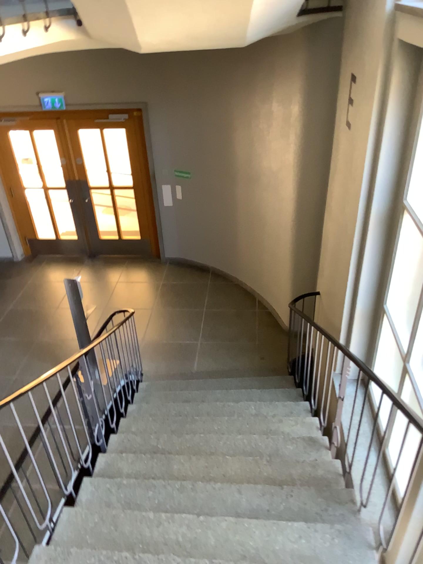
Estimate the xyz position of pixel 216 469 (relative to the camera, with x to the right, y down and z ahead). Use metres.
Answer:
(0.03, 1.22, 2.94)

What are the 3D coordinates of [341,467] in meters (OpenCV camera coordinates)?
(0.84, 1.22, 2.97)

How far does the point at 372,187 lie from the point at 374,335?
118cm

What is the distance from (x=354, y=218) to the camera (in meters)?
3.48

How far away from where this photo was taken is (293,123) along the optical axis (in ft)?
15.5

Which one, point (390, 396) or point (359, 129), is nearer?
point (390, 396)

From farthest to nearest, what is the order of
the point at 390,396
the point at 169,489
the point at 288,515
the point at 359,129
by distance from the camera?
the point at 359,129 > the point at 169,489 > the point at 288,515 > the point at 390,396

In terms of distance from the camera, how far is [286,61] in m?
4.54

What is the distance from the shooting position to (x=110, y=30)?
341 cm

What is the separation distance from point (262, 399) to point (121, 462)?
1.57m

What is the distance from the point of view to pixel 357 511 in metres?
2.47

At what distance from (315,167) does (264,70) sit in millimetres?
1192

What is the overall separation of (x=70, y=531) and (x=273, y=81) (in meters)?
4.35

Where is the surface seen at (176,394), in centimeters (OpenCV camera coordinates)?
(-32, 112, 438)

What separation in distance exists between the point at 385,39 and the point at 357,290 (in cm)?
183

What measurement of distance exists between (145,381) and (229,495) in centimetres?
226

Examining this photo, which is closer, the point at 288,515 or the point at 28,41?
the point at 288,515

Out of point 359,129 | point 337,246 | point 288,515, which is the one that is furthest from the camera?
point 337,246

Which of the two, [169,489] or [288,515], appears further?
[169,489]

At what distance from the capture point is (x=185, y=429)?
359 centimetres

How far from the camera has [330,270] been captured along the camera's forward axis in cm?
406

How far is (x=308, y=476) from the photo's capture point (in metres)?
2.85

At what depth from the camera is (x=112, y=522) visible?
2434 mm
